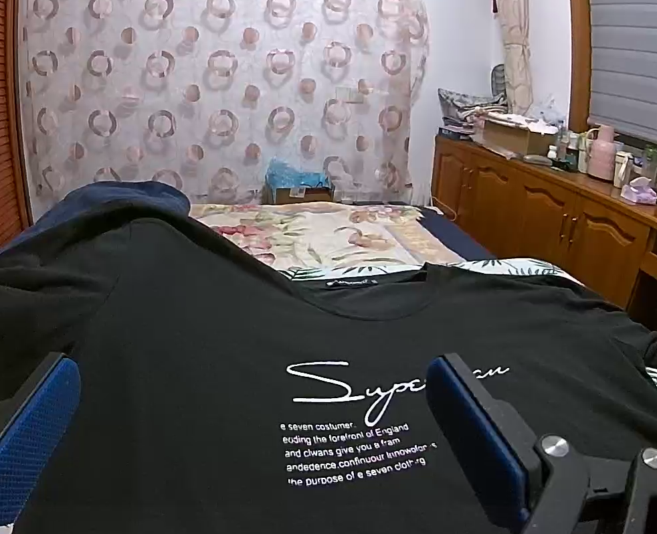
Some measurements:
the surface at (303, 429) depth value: 26 cm
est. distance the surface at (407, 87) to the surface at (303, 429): 225 cm
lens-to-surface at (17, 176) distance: 97 cm
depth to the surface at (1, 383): 19 cm
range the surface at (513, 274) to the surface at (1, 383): 53 cm
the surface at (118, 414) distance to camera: 20 cm
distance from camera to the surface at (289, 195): 199 cm
